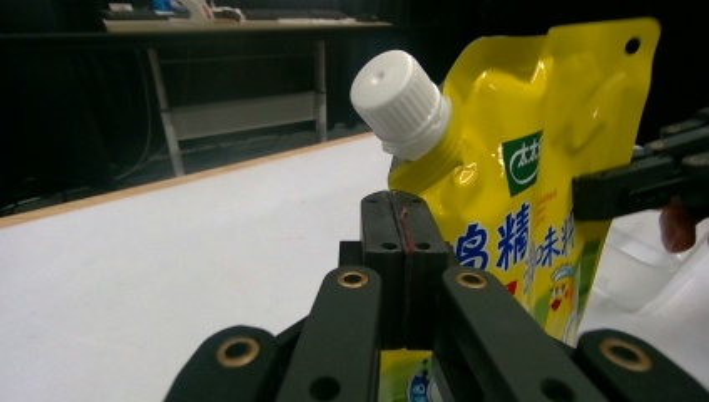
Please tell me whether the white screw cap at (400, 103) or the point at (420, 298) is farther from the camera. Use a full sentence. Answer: Checking the white screw cap at (400, 103) against the point at (420, 298), the farther from the camera turns out to be the white screw cap at (400, 103).
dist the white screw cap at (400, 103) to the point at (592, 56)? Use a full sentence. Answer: The distance of the white screw cap at (400, 103) from the point at (592, 56) is about 3.7 inches.
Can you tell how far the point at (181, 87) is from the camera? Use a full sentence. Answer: As far as I can tell, the point at (181, 87) is 60.7 inches from the camera.
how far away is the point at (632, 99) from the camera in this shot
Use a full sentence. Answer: In camera coordinates, the point at (632, 99) has a depth of 6.2 inches.
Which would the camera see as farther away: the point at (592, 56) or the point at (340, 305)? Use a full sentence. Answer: As for the point at (592, 56) and the point at (340, 305), the farther away is the point at (592, 56).
